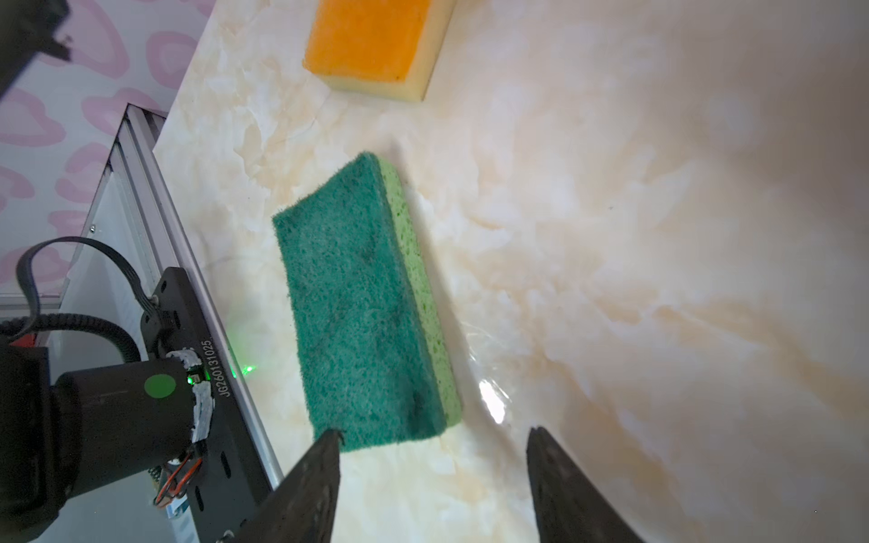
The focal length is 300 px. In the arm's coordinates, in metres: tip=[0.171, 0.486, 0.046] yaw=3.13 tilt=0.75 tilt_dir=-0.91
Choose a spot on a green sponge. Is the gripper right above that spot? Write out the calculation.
Green sponge: pixel (378, 383)
Spot straight below the gripper: (473, 409)
Error right in the picture ≈ -0.035 m
Error up in the picture ≈ 0.011 m
Picture right, in the arm's axes = (cos(yaw), sin(yaw)) = (cos(3.13), sin(3.13)) = (-1.000, 0.012)
Picture up, in the arm's axes = (-sin(yaw), cos(yaw)) = (-0.012, -1.000)
Move = error right × picture right + error up × picture up = -0.035 × (-1.000, 0.012) + 0.011 × (-0.012, -1.000) = (0.035, -0.011) m
Target = tip + move = (0.171, 0.486) + (0.035, -0.011) = (0.206, 0.475) m
Length of the move = √(0.035² + (-0.011)²) = 0.037 m
Lined up (within 0.02 m)? 0.037 ≥ 0.02, so no
